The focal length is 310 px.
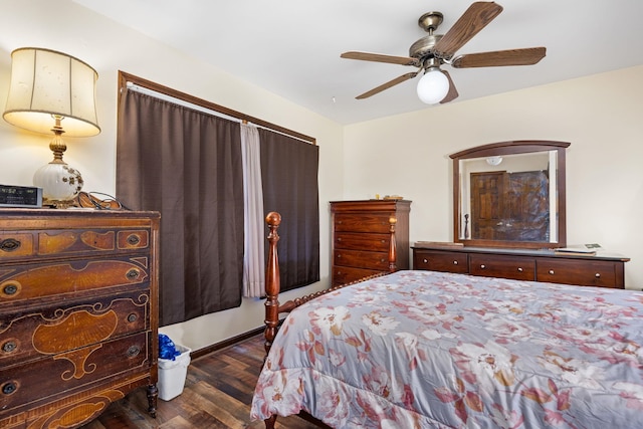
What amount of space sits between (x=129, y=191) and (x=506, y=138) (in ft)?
12.2

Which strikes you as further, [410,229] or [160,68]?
[410,229]

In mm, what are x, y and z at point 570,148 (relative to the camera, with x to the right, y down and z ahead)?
(2526, -674, 3102)

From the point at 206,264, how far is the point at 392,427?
6.41 feet

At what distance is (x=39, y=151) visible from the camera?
6.02 feet

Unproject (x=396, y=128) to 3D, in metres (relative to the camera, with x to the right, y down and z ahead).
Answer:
(1.01, -1.17, 4.13)

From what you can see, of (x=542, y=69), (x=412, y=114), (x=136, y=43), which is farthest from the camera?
(x=412, y=114)

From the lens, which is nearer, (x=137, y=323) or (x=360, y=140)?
(x=137, y=323)

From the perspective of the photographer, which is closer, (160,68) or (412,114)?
(160,68)

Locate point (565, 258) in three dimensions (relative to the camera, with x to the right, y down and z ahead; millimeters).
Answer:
(2168, 393, 2717)

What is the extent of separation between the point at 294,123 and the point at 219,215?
160 cm

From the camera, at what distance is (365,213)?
3.79 metres

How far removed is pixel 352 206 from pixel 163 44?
254cm

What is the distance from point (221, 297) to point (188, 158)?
49.1 inches

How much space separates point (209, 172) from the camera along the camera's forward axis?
265 cm

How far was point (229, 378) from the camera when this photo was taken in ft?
7.51

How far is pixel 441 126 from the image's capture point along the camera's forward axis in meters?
3.79

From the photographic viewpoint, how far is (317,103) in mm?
3723

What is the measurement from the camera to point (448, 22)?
213 centimetres

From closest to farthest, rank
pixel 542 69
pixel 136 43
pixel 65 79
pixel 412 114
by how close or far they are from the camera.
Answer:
pixel 65 79 < pixel 136 43 < pixel 542 69 < pixel 412 114

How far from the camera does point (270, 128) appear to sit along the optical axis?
3.36 metres

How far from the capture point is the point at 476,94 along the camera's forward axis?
3.45 metres

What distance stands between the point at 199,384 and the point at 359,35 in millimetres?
2838
